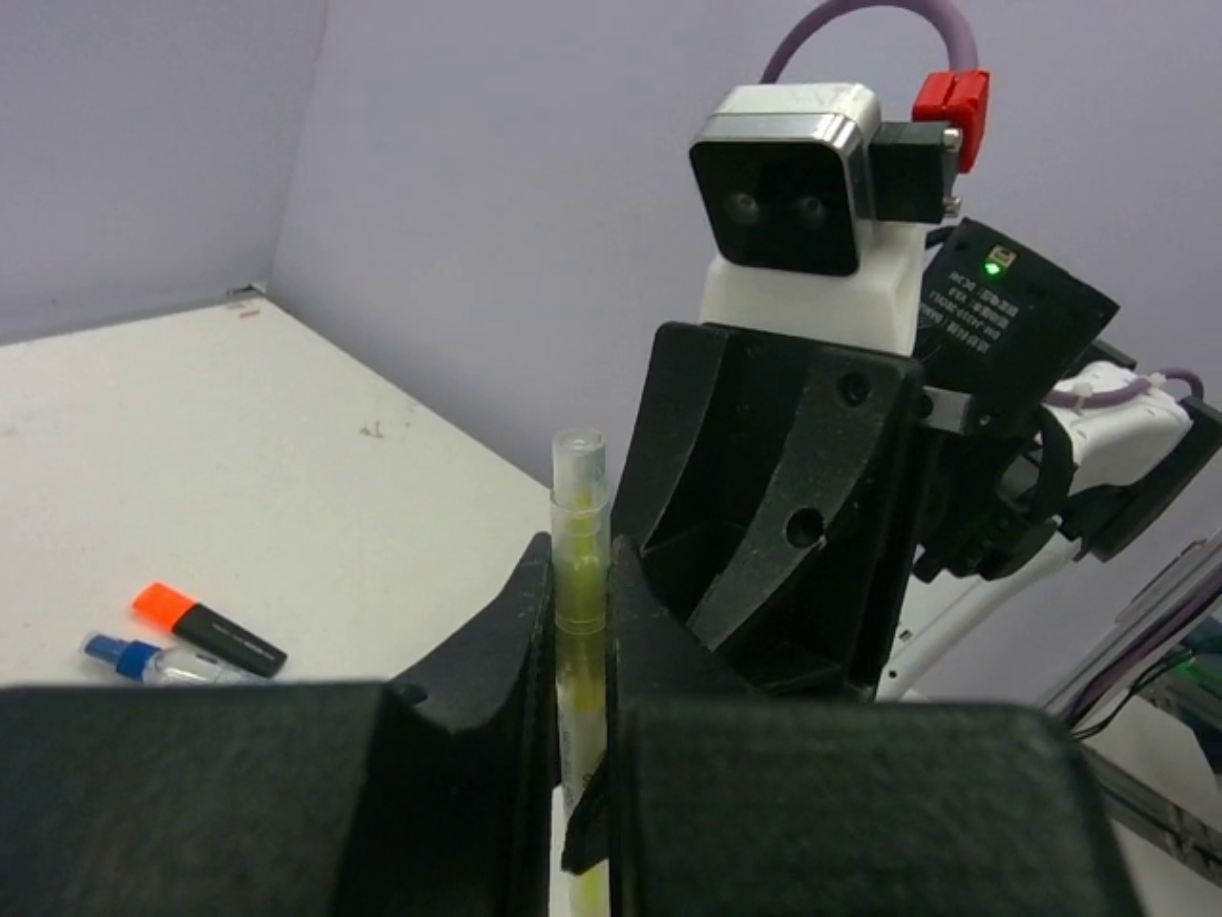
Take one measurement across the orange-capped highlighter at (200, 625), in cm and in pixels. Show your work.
Actual size ≈ 10.6 cm
Edge pixels: (141, 596), (281, 666)
Apparent size = √((281 - 141)² + (666 - 596)²) = 157 px
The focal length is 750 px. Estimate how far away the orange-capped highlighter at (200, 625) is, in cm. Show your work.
Depth = focal length × actual size / apparent size = 750 × 10.6 / 157 = 50.6 cm
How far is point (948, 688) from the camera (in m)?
0.794
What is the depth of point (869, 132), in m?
0.167
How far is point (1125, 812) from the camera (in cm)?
80.4
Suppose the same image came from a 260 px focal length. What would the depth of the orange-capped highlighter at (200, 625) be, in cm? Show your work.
Depth = focal length × actual size / apparent size = 260 × 10.6 / 157 = 17.6 cm
